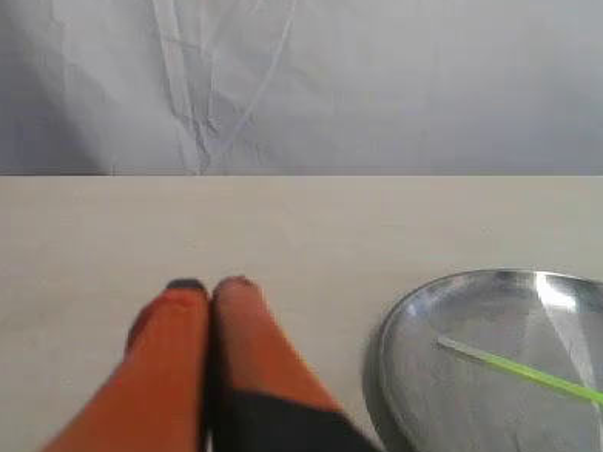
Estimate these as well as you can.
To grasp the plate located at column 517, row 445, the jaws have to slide right.
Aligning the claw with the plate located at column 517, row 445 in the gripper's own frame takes 17 centimetres right and 24 centimetres down.
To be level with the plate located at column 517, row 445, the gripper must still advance 23 centimetres.
